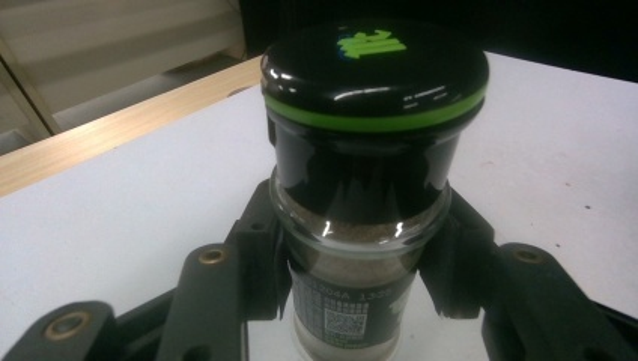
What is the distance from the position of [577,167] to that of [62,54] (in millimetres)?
1433

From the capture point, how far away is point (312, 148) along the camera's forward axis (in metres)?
0.049

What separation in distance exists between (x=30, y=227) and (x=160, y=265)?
0.095m

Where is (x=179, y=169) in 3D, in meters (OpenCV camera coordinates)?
(-0.104, -0.009, 0.243)

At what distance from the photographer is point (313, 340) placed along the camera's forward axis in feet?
0.290

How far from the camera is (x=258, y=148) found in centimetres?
26.1

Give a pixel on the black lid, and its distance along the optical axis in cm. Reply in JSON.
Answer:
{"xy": [373, 71], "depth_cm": 4.6}

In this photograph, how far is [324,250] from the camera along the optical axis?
6.0 centimetres

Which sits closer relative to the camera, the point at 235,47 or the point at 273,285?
the point at 273,285

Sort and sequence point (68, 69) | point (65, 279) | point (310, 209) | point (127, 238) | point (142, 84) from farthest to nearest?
point (142, 84) > point (68, 69) > point (127, 238) > point (65, 279) > point (310, 209)

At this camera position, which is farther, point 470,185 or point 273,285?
point 470,185

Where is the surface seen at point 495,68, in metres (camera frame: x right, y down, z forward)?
(0.202, -0.129, 0.371)

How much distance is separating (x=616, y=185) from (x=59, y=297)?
34.9cm

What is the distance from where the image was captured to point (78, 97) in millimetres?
1191

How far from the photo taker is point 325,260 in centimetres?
6.3

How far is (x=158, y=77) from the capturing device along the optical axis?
4.537ft

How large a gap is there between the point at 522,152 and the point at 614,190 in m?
0.061

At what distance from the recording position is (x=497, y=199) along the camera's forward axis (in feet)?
0.709
